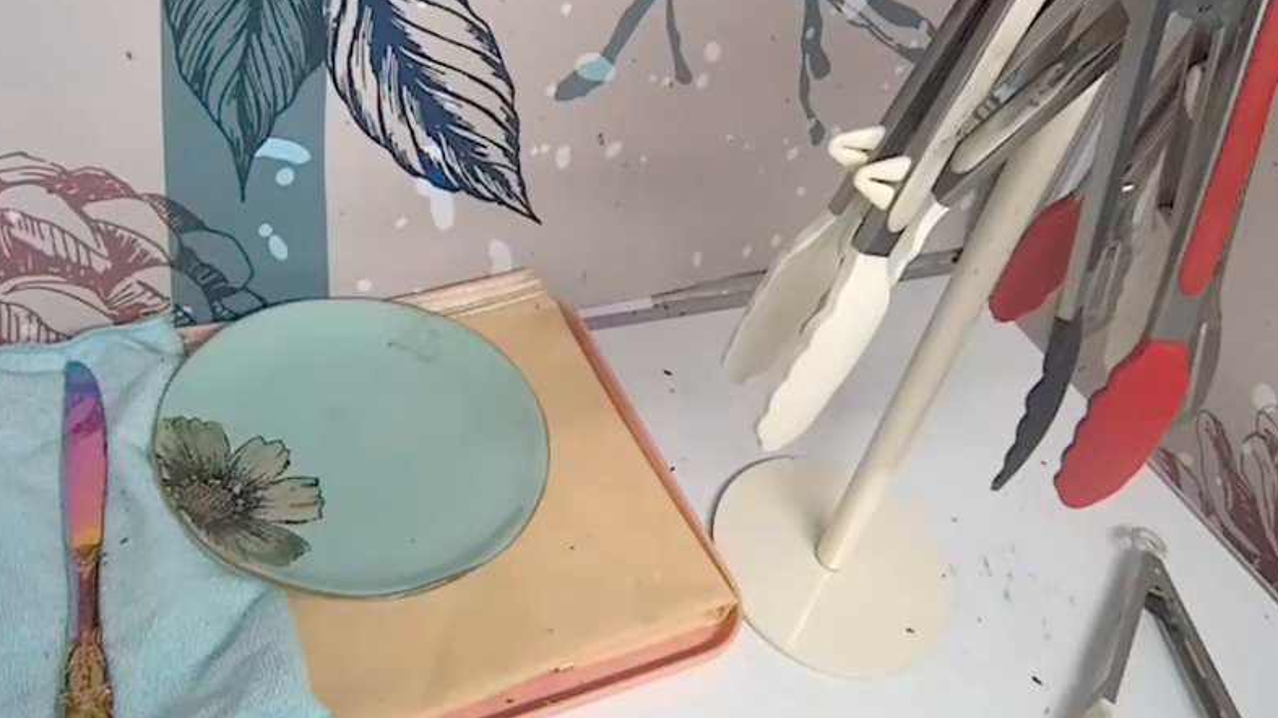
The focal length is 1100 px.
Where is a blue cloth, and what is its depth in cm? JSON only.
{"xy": [216, 712], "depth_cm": 43.6}
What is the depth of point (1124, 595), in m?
0.68
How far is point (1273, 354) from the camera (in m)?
0.78
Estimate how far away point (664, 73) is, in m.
0.72
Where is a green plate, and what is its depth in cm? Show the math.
Location: (346, 419)
Endpoints: (153, 448), (548, 448)
Size in pixels = 548 - 153 = 395 px
True size ≈ 19.6 cm
Depth = focal length × true size / size in pixels = 1100 × 19.6 / 395 = 54.6 cm
